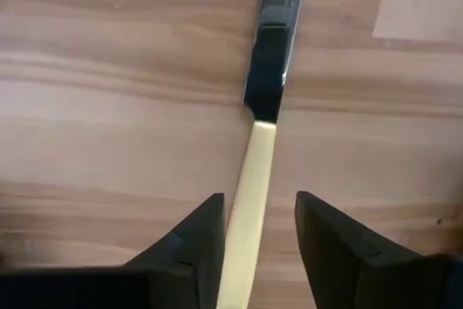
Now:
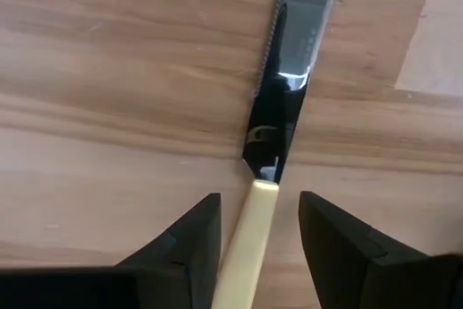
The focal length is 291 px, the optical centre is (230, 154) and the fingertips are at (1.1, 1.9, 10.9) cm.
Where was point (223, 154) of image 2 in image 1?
[227, 101]
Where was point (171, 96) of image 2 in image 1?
[184, 52]
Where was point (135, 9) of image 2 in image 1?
out of view
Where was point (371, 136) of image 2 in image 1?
[355, 82]
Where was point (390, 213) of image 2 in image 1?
[382, 155]
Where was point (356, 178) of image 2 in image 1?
[346, 121]
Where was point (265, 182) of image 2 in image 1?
[264, 123]
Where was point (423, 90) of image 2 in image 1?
[398, 36]
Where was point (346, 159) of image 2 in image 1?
[335, 104]
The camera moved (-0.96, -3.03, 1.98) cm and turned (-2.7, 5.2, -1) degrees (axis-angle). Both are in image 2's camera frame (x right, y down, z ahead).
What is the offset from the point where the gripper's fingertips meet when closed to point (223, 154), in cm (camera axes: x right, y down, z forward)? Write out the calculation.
Match in image 1: (227, 101)
Lens distortion: small
Without the rotation = (227, 101) rotated by (2.7, -5.2, 1) degrees = (201, 86)
Parallax in y = 86 - 154 = -68 px
Pixels from centre = 86 - 154 = -68 px
Depth = (focal length * move down - pixels from centre * move ahead) / parallax = (291 * (-3.03) - (-68) * 1.98) / (-68) = (-881.73 - (-134.64)) / (-68) = -747.09 / (-68) = 11.0 cm
Right of the camera = (x - centre x) * depth / focal length = (223 - 230) * 11.0 / 291 = -0.3 cm
Down from the camera = (y - centre y) * depth / focal length = (154 - 154) * 11.0 / 291 = 0.0 cm
From the fingertips = (right, down, depth) - fingertips = (-0.3, 0.0, 11.0) - (1.1, 1.9, 10.9) = (-1.4, -1.9, 0.1) cm
Between the fingers? maybe
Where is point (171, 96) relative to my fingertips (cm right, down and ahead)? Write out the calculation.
Match in image 1: (184, 52)
Lens distortion: small
Without the rotation = (184, 52) rotated by (2.7, -5.2, 1) degrees = (157, 33)
Parallax in y = 33 - 96 = -63 px
Pixels from centre = 33 - 154 = -121 px
Depth = (focal length * move down - pixels from centre * move ahead) / parallax = (291 * (-3.03) - (-121) * 1.98) / (-63) = (-881.73 - (-239.58)) / (-63) = -642.15 / (-63) = 10.2 cm
Right of the camera = (x - centre x) * depth / focal length = (171 - 230) * 10.2 / 291 = -2.1 cm
Down from the camera = (y - centre y) * depth / focal length = (96 - 154) * 10.2 / 291 = -2.0 cm
From the fingertips = (right, down, depth) - fingertips = (-2.1, -2.0, 10.2) - (1.1, 1.9, 10.9) = (-3.2, -3.9, -0.7) cm
Between the fingers? no
